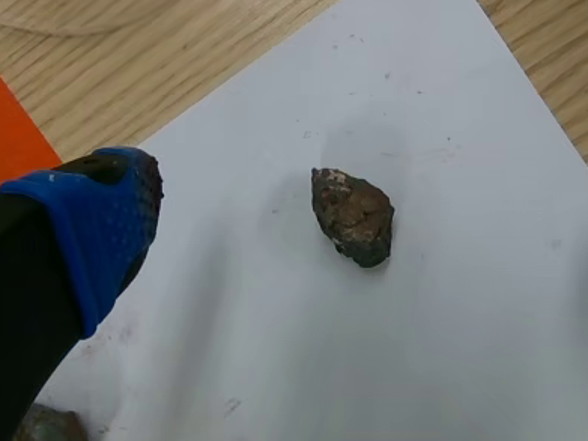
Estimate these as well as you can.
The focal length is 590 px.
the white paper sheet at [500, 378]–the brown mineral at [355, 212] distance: 6.6 cm.
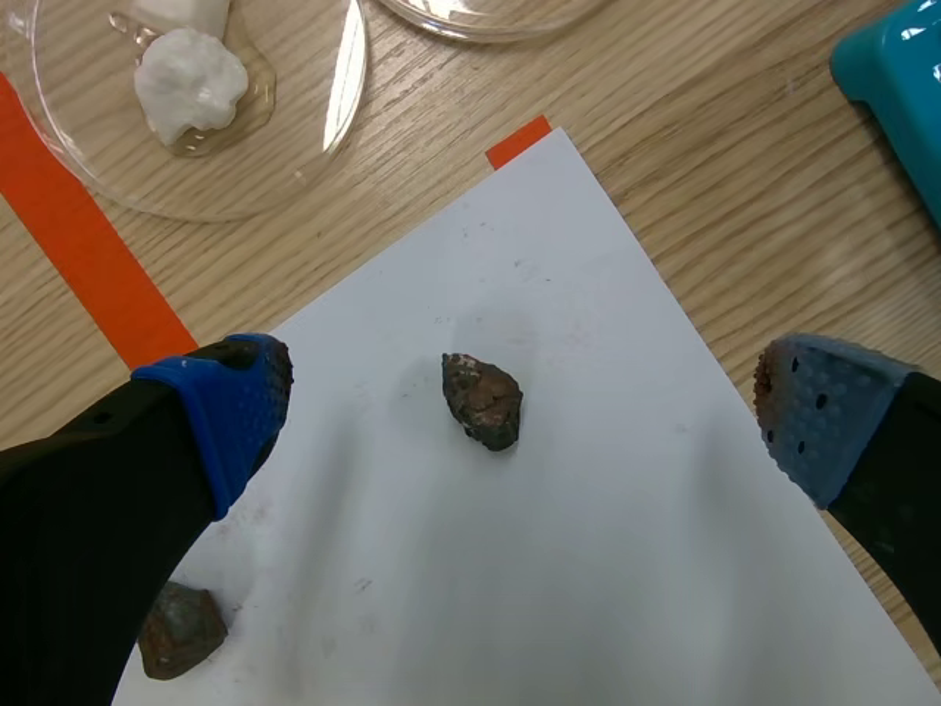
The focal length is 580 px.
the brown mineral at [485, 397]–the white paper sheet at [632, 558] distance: 6.6 cm.
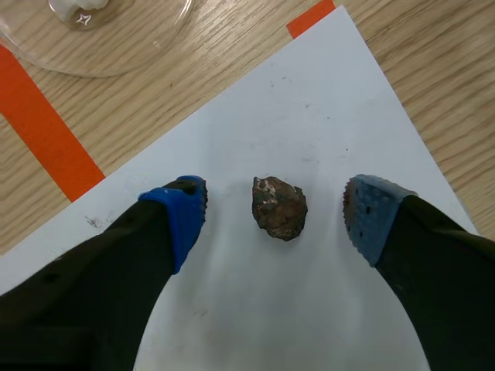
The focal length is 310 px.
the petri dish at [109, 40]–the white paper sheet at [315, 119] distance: 8.7 cm.
